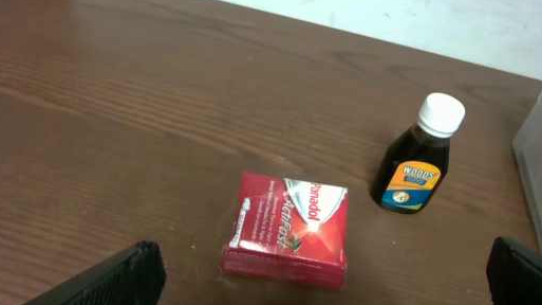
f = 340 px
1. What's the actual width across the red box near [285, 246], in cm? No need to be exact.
8 cm
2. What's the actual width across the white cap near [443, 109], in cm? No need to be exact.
3 cm
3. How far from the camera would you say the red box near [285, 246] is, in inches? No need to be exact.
9 in
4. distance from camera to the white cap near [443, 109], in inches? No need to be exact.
10 in
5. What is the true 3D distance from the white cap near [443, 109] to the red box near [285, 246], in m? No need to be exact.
0.15 m
